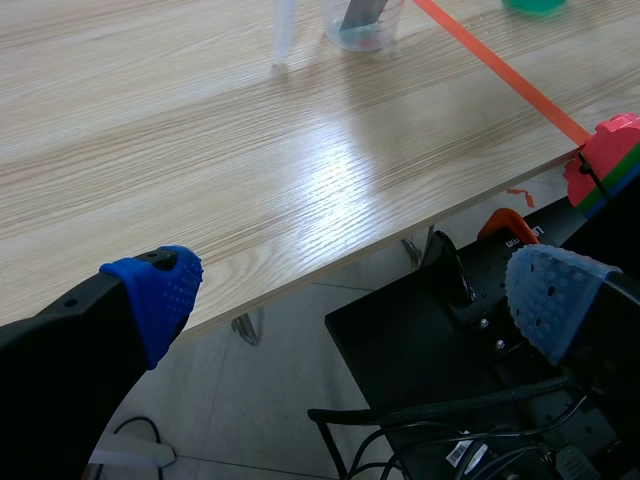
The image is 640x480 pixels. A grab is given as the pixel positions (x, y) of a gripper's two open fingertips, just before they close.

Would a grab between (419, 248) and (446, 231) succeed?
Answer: Yes

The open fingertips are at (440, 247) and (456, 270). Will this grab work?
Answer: No

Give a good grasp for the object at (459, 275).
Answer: [[441, 272], [464, 259]]

